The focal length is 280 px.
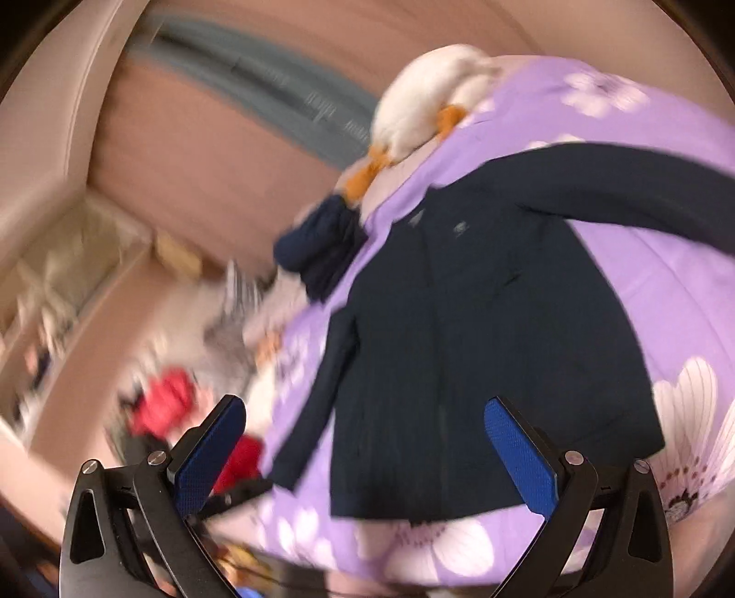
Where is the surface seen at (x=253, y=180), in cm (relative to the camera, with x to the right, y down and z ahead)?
(-64.2, -76.6, 139.1)

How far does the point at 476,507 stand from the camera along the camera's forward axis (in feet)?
0.796

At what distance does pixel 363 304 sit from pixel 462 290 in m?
0.292

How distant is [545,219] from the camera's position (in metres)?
0.335

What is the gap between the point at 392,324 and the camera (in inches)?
21.43

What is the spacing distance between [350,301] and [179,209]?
4.932 ft

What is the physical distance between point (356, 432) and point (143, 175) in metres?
1.904

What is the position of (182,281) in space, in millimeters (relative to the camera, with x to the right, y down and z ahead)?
(-1311, -240, 1713)

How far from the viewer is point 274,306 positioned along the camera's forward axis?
3.922 feet

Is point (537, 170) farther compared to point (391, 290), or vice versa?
point (391, 290)

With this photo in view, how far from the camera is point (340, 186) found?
50.38 inches

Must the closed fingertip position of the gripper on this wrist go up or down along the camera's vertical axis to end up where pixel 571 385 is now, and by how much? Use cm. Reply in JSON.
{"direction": "down", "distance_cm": 3.2}

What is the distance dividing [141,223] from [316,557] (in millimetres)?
2138

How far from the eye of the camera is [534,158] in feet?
1.257

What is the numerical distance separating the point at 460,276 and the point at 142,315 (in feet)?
6.161

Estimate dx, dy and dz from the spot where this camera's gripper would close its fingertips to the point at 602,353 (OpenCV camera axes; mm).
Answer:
(224, 0, 72)

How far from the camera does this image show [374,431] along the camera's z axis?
1.435ft

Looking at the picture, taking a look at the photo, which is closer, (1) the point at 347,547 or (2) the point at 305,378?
(1) the point at 347,547

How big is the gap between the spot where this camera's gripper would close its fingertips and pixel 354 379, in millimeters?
448

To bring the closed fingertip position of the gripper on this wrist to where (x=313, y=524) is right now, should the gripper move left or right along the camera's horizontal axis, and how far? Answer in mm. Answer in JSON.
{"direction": "left", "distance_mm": 105}

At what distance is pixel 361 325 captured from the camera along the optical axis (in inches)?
25.23

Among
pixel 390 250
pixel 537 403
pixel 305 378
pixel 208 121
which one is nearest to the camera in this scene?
pixel 537 403

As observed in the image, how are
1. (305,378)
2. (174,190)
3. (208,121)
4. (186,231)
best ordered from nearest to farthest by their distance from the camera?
(305,378) → (208,121) → (174,190) → (186,231)

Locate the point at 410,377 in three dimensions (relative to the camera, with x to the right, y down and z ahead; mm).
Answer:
(69, 97, 433)

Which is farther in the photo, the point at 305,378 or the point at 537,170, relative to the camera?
the point at 305,378

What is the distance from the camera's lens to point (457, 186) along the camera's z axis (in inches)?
22.79

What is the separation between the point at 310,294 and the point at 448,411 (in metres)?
0.713
